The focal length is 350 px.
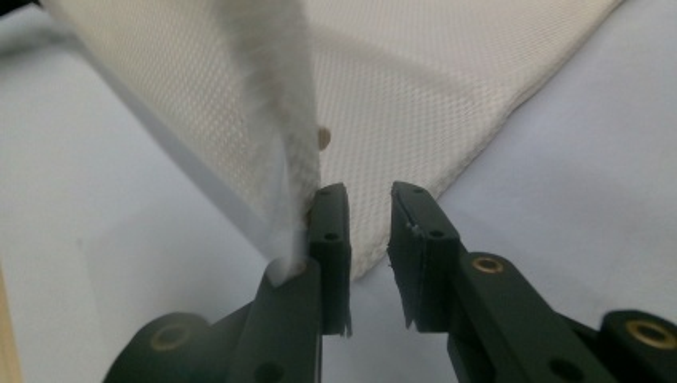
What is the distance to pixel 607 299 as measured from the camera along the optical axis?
0.402ft

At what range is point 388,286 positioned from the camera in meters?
0.138

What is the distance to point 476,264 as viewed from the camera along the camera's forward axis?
0.067m

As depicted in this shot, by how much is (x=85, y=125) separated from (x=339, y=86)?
0.209m

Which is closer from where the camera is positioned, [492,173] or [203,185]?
[492,173]

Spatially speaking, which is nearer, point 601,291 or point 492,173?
point 601,291

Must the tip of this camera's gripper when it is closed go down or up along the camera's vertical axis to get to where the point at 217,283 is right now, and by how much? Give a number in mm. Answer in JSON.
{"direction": "down", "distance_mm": 37}

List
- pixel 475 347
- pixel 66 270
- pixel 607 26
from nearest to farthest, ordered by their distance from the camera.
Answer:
pixel 475 347 → pixel 66 270 → pixel 607 26

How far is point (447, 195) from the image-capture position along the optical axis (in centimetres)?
16.8

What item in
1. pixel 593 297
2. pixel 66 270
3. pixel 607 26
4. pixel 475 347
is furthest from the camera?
pixel 607 26

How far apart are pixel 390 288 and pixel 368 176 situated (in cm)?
5.9

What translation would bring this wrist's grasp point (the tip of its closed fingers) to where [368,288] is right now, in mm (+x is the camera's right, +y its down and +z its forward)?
(3, 33, 28)

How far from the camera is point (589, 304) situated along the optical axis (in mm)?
123

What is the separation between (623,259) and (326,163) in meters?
0.136

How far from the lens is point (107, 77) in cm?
31.8

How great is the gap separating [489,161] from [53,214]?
0.838ft

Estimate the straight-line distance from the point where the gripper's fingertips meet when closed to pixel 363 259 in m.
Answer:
0.033

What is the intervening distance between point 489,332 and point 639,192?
14.6 cm

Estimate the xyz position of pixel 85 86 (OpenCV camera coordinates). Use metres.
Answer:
(-0.231, -0.095, 0.315)

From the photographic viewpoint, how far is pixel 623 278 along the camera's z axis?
129 millimetres

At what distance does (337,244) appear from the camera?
0.240 ft

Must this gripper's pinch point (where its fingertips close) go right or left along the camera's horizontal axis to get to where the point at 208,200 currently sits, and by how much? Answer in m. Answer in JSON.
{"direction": "left", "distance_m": 0.082}

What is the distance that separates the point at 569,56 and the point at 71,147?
348 mm

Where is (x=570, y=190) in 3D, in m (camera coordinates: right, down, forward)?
(0.106, 0.000, 0.156)

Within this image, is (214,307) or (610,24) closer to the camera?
(214,307)

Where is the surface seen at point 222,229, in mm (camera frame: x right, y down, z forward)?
(-60, 20, 181)

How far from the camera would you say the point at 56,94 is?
316 millimetres
